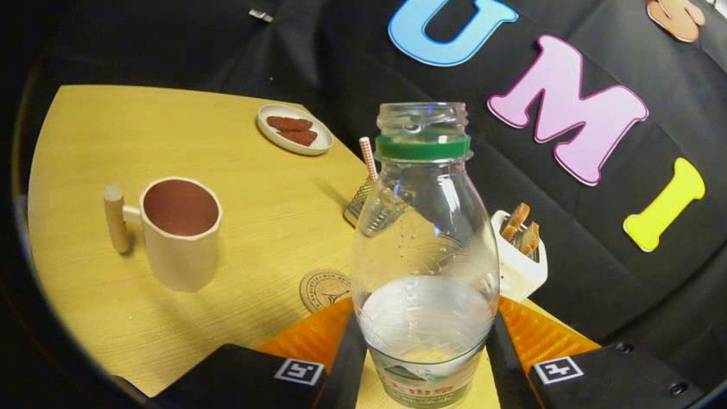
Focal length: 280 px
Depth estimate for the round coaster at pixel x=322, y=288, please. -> 13.7 inches.
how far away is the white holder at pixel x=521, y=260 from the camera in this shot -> 12.7 inches.
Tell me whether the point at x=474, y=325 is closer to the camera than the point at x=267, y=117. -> Yes.
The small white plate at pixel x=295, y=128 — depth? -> 26.3 inches.
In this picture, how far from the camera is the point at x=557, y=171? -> 21.0 inches.
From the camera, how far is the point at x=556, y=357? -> 2.6 inches.
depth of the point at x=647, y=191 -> 16.7 inches.
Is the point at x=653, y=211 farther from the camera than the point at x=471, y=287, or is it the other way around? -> The point at x=653, y=211.
